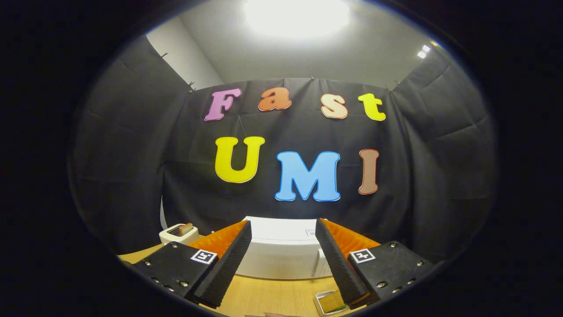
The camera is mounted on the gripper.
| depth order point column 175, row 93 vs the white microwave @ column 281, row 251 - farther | point column 175, row 93 |
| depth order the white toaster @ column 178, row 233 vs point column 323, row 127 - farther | point column 323, row 127 |
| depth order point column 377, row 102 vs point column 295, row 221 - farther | point column 377, row 102 |
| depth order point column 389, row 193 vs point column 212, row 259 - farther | point column 389, row 193 |
